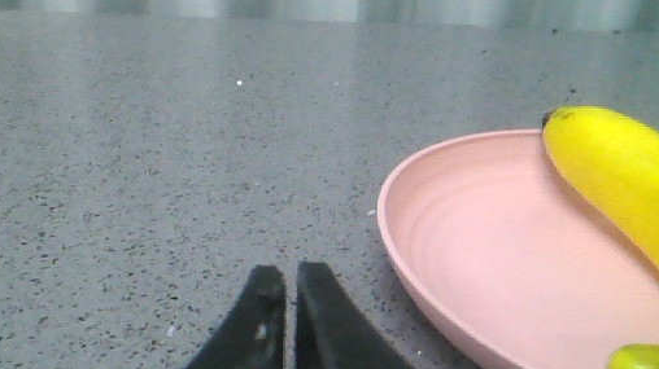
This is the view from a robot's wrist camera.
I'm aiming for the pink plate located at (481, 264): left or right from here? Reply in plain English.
Relative to the end effector, the pink plate located at (481, 264) falls on the right.

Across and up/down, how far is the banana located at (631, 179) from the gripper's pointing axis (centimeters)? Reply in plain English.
The in-plane displacement from the gripper axis to the banana located at (631, 179) amounts to 14.1 cm right and 2.7 cm down.

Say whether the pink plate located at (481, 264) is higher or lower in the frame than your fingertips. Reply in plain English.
In the frame, the pink plate located at (481, 264) appears higher than the fingertips.

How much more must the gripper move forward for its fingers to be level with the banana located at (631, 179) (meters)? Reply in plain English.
In the gripper's forward direction, the gap from the tips to the banana located at (631, 179) measures 0.142 m.

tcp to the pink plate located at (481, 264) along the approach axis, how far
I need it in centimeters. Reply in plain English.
Along the tool axis, the pink plate located at (481, 264) sits beyond the tool tip by 13.6 cm.

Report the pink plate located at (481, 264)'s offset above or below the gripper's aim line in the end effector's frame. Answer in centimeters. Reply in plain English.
In the tool frame, the vertical correction needed to align with the pink plate located at (481, 264) is 6.3 cm down.

